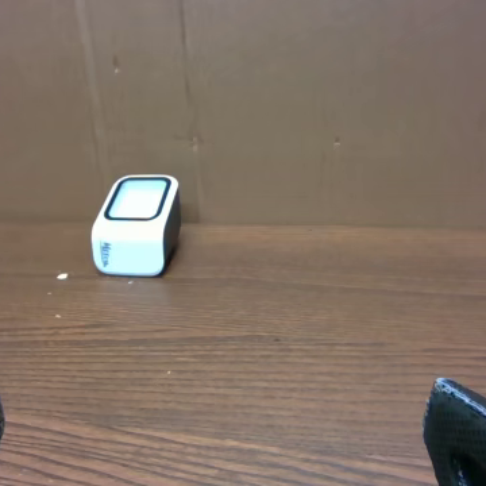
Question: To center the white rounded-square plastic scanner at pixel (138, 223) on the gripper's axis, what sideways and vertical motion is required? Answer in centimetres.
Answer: Go 8.9cm left and 12.5cm down.

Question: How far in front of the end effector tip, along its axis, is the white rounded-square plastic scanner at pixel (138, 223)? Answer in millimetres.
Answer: Estimated 409mm.

